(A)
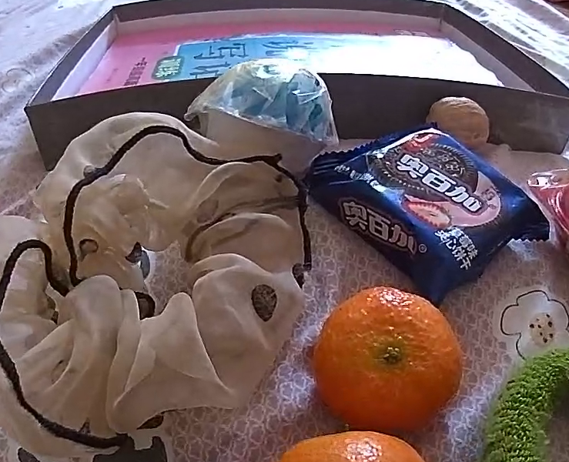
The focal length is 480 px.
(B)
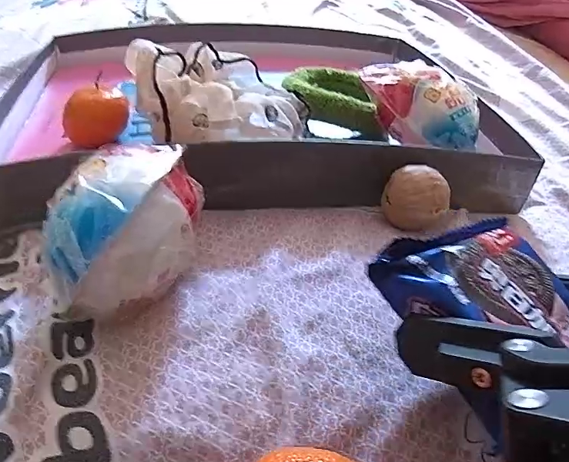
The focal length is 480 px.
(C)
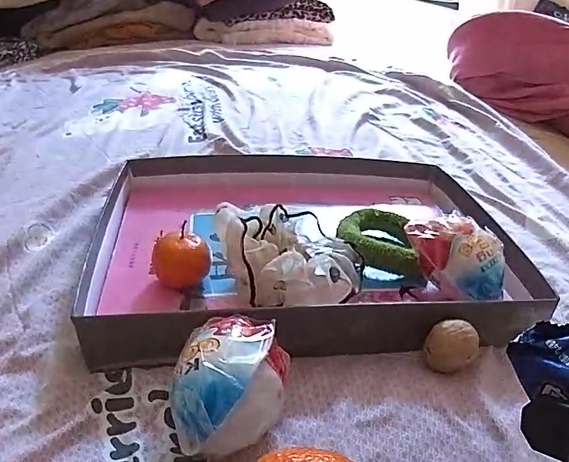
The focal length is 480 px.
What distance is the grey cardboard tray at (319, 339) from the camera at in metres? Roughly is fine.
0.26
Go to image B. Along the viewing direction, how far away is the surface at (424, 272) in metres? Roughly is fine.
0.14
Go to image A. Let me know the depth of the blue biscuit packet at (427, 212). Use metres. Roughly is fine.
0.15
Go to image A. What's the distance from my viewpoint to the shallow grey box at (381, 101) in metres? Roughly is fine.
0.23
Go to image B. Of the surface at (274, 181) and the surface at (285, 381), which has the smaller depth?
surface at (285, 381)
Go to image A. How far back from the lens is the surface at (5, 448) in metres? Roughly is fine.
0.11
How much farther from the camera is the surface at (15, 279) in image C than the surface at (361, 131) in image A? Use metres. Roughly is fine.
0.06
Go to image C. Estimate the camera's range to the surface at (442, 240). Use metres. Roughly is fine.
0.29
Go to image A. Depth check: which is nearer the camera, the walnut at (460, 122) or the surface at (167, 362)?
surface at (167, 362)
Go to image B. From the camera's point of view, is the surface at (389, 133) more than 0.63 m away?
Nope
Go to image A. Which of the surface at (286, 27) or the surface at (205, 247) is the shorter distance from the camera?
surface at (205, 247)
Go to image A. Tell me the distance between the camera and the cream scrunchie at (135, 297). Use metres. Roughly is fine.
0.11
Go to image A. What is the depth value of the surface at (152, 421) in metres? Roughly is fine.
0.12
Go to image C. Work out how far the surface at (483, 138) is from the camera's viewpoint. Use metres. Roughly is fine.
0.67
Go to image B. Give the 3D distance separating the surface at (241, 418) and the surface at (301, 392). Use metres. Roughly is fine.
0.02
